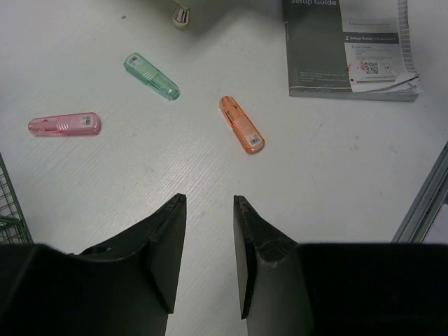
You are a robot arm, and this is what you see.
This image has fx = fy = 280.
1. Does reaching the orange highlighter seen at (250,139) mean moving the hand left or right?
The answer is right.
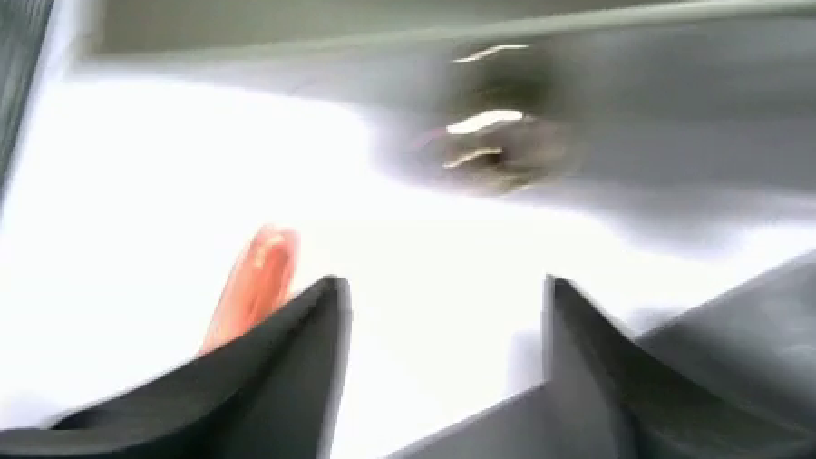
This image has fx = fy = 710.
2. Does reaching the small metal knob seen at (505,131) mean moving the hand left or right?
The answer is right.
